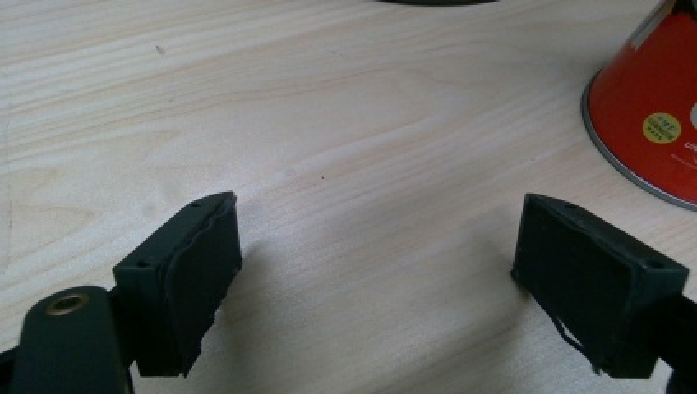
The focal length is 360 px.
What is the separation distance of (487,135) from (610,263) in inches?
2.80

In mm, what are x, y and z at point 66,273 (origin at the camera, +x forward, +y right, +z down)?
(97, -77, 21)

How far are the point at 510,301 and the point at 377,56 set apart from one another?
103mm

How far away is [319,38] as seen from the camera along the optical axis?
5.90 inches

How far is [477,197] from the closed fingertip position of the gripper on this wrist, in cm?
3.1

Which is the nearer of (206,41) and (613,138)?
(613,138)

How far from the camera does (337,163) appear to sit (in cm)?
11.8

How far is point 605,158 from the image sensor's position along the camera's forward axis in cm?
12.0

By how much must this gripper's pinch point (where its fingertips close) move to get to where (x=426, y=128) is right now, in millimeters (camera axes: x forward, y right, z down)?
(13, 17, -31)

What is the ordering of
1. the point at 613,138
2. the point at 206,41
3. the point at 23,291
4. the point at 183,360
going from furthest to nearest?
the point at 206,41, the point at 613,138, the point at 23,291, the point at 183,360

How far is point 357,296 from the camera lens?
0.096m

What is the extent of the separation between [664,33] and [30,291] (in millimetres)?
186

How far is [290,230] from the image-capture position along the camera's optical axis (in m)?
0.105

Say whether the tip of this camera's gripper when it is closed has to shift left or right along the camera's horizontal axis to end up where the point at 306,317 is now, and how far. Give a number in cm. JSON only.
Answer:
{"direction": "left", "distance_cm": 2.1}

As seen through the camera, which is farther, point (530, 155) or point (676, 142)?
point (530, 155)

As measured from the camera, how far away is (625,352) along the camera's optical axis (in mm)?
60

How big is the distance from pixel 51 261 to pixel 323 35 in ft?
0.408

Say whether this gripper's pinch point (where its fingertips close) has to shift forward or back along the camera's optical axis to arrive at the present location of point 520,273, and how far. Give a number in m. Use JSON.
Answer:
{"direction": "back", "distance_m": 0.018}

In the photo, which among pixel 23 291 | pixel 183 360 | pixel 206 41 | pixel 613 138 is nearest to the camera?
pixel 183 360

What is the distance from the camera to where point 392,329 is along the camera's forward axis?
0.092 m

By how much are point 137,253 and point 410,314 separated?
0.066 m

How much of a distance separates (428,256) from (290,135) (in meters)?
0.061

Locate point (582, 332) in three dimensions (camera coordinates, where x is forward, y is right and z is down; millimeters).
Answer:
(68, 46, 26)

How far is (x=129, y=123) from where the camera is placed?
0.124 metres

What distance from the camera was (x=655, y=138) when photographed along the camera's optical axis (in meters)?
0.104

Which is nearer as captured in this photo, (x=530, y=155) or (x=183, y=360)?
(x=183, y=360)

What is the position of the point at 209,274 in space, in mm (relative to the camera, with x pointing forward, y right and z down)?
(71, -27, 16)
